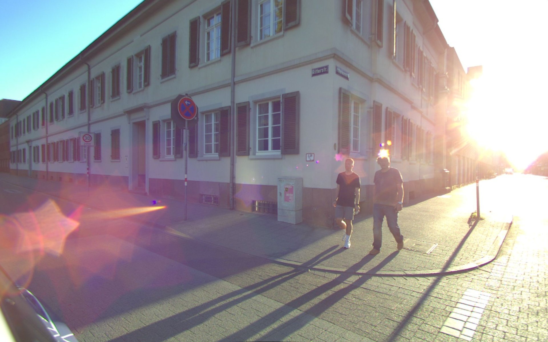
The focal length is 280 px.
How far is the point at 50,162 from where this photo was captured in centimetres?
2531

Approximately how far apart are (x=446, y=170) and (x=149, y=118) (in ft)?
53.8

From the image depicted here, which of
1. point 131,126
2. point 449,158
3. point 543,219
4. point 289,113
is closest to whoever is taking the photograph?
point 289,113

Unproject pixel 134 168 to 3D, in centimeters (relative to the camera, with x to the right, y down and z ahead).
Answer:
(-687, -6, 1443)

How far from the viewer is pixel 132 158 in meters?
14.4

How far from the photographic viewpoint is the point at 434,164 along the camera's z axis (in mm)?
16774

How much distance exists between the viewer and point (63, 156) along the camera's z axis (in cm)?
2252

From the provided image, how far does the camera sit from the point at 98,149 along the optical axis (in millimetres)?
17424

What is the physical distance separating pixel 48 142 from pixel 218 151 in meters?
23.9

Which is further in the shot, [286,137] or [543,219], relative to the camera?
[543,219]

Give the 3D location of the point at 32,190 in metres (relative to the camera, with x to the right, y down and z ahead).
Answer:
(-15.15, 1.27, 18.19)

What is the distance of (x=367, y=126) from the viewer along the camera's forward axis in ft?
27.9

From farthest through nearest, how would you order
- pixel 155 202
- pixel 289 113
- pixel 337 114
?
pixel 155 202, pixel 289 113, pixel 337 114

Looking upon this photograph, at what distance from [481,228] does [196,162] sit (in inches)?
351

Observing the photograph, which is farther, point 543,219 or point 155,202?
point 155,202

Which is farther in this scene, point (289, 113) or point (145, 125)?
point (145, 125)

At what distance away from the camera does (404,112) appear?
10.8m

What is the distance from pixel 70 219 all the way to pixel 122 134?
7.39 meters

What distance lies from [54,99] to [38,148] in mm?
7500

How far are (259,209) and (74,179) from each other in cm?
1837

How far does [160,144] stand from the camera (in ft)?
40.5

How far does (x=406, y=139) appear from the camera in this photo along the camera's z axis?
11.0 meters

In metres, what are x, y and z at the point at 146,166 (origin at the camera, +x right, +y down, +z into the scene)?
(-5.68, -0.17, 13.15)
